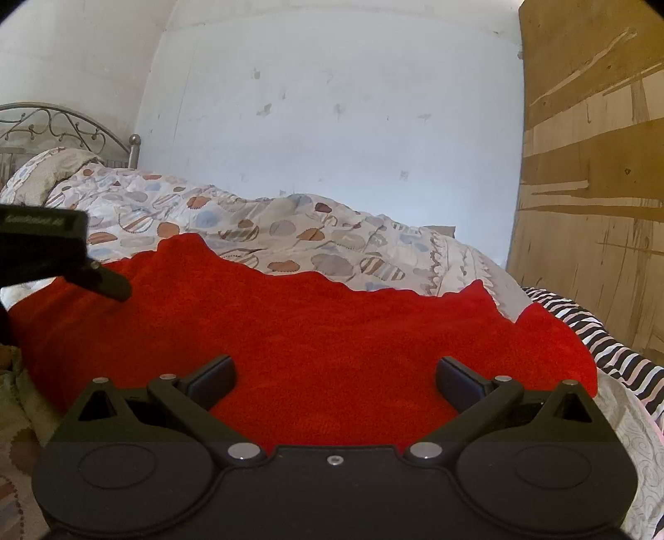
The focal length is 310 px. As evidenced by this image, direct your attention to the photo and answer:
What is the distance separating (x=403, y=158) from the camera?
142.7cm

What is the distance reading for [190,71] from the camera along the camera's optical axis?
1452mm

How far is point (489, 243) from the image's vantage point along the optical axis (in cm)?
144.4

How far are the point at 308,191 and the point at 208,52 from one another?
119.2 cm

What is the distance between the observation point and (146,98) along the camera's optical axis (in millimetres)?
1523

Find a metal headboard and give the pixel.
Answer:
(62, 128)

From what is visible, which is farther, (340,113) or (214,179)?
(214,179)

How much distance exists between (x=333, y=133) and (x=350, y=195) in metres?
0.343

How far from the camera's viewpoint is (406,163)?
143.0 cm

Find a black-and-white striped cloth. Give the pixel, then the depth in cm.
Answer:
(581, 324), 44.8 cm

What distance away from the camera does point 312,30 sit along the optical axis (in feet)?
4.312

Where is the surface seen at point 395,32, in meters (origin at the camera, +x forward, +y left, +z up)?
(1.256, -0.325, 1.396)

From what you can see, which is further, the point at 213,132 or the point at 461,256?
the point at 213,132

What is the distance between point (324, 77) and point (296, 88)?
0.536 feet

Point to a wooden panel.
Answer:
(594, 166)

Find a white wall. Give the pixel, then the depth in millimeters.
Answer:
[332,125], 1440 millimeters

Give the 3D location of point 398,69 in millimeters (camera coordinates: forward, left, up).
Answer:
(1315, -326, 1137)

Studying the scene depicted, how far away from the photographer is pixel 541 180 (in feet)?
3.613

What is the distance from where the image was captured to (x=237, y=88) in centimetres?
145.2

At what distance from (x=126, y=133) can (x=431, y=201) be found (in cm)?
191.7
